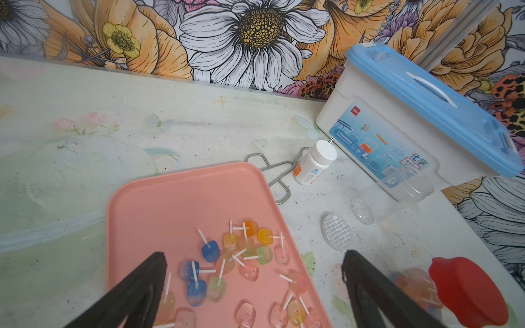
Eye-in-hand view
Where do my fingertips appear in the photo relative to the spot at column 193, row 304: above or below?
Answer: The fingertips appear above the spot at column 193, row 304 in the photo.
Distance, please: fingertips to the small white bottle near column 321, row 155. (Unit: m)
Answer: That's about 0.247 m.
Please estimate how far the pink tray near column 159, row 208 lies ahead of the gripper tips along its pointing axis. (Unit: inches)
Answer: Around 5.3 in forward.
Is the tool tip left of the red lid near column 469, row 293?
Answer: yes
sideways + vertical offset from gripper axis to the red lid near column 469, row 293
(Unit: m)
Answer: In the gripper's own frame, pointing the fingers straight at the red lid near column 469, row 293 calls for a shift of 0.246 m right and 0.138 m down.
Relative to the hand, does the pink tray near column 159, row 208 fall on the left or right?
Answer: left
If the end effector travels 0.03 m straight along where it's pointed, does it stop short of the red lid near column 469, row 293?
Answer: yes
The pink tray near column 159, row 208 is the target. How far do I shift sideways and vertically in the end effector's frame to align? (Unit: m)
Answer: The sideways and vertical offset from the gripper's axis to the pink tray near column 159, row 208 is 0.134 m left and 0.085 m down.
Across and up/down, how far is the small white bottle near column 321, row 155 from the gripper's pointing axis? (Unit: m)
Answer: It's 0.109 m right and 0.047 m down in the gripper's frame.
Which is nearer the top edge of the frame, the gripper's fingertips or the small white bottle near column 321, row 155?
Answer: The small white bottle near column 321, row 155 is nearer the top of the frame than the gripper's fingertips.
